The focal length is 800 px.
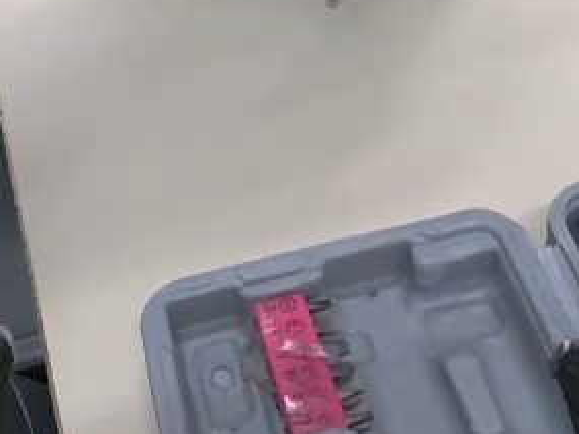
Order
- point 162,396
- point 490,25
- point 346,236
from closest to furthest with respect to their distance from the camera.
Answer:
1. point 162,396
2. point 346,236
3. point 490,25

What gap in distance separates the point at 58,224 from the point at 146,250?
1.45 inches

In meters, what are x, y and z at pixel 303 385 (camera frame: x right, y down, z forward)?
(0.004, 0.049, 0.229)

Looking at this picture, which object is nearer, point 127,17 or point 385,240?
point 385,240

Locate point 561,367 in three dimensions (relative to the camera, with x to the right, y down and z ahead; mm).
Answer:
(34, 19, 102)

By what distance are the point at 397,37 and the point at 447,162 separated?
6.2cm

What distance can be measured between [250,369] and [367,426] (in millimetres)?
40

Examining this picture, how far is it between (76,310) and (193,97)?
9.8cm

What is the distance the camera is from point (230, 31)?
332 mm

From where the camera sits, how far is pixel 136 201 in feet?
0.949

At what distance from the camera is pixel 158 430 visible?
24.0cm

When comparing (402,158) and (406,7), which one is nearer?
(402,158)

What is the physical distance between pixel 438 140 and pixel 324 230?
0.177ft

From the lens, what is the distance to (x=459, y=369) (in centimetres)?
23.4

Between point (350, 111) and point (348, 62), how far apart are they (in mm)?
24

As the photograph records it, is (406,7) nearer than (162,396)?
No

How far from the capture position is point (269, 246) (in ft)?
0.896

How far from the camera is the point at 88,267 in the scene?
0.276 metres

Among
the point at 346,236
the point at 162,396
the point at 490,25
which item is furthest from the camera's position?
the point at 490,25

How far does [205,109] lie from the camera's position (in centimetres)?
31.0

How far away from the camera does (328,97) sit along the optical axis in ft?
1.007

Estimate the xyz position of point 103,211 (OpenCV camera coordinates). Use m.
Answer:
(-0.068, -0.002, 0.288)

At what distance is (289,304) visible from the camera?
0.246m
